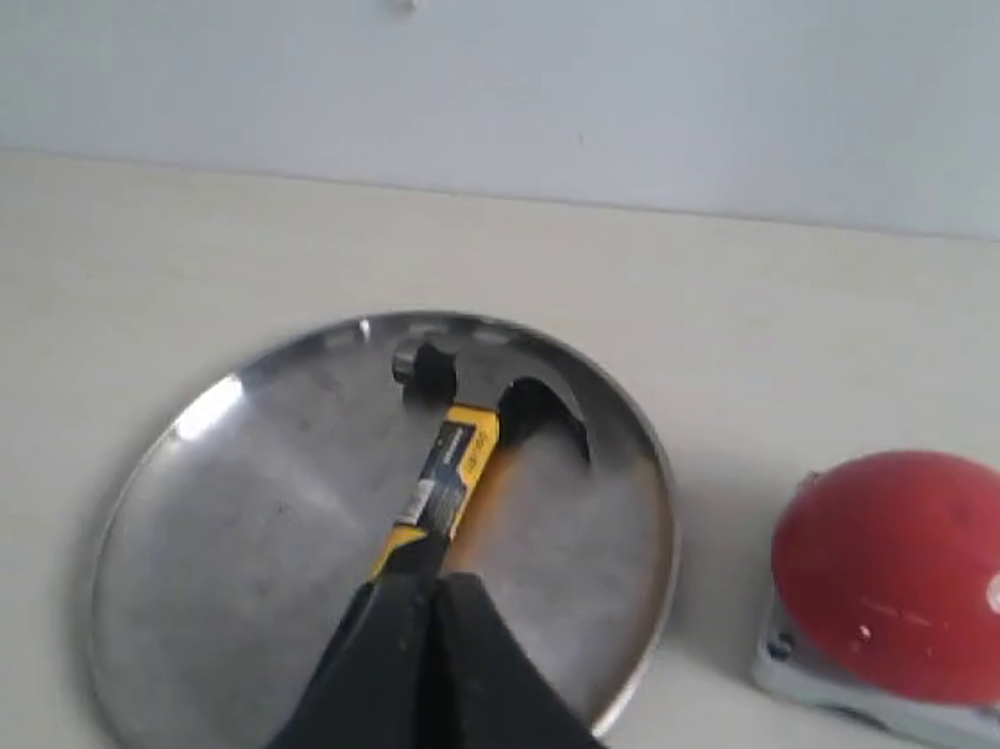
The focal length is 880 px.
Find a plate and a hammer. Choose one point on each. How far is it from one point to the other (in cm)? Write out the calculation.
Plate: at (251, 519), depth ≈ 41.5 cm
Hammer: at (501, 394), depth ≈ 40.9 cm
Difference across the image ≈ 13.1 cm
Depth difference = 41.5 - 40.9 = 0.6 cm
Distance = √(difference across the image² + depth difference²) = √(13.1² + 0.6²) = 13.1 cm
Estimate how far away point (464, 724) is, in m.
0.081
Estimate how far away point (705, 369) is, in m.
0.414
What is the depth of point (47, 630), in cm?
40.7
